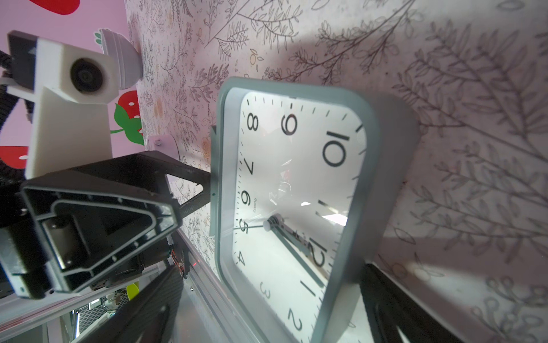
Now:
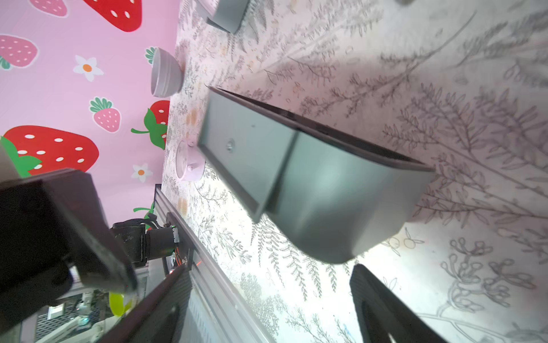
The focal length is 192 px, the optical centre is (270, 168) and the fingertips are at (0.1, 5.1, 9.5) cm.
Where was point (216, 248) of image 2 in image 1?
[206, 252]
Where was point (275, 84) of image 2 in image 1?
[229, 55]
